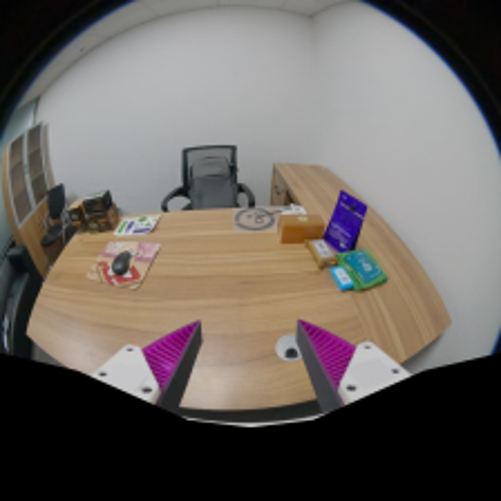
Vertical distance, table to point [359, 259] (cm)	3.3
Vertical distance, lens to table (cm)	42.1
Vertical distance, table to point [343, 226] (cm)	9.1
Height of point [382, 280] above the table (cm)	1.9
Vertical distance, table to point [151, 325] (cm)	0.0
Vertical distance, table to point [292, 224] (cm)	7.5
